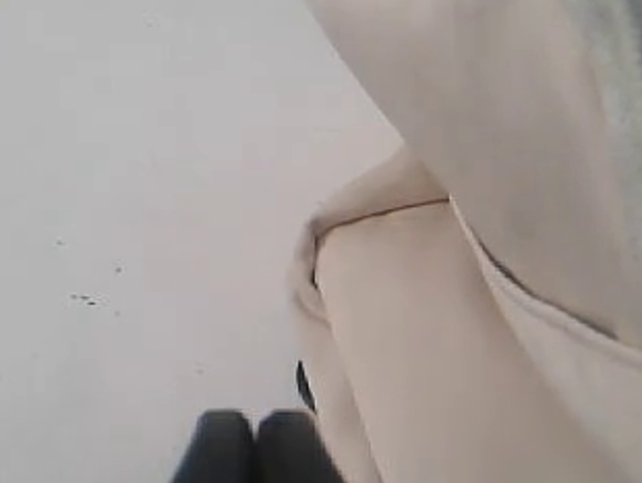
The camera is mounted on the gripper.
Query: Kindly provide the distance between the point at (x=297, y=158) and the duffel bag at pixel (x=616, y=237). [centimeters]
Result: 25.9
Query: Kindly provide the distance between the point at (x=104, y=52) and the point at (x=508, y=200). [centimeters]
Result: 31.6
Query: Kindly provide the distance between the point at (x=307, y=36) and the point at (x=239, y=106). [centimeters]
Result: 5.8
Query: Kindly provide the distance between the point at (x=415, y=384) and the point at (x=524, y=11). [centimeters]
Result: 17.8
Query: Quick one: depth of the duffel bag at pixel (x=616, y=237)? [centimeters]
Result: 11.9
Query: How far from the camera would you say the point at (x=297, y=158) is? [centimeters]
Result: 37.3
